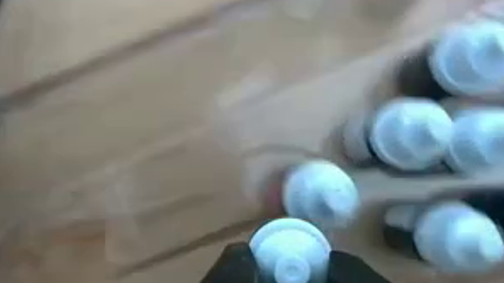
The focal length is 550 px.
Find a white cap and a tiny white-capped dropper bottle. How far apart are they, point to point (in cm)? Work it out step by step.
White cap: pixel (476, 55), depth ≈ 14.2 cm
Tiny white-capped dropper bottle: pixel (491, 143), depth ≈ 13.8 cm
Difference across the image ≈ 2.3 cm
Depth difference = 14.2 − 13.8 = 0.4 cm
Distance = √(difference across the image² + depth difference²) = √(2.3² + 0.4²) = 2.3 cm
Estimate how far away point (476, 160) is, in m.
0.143
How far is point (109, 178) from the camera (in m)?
0.177
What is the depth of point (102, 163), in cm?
17.7
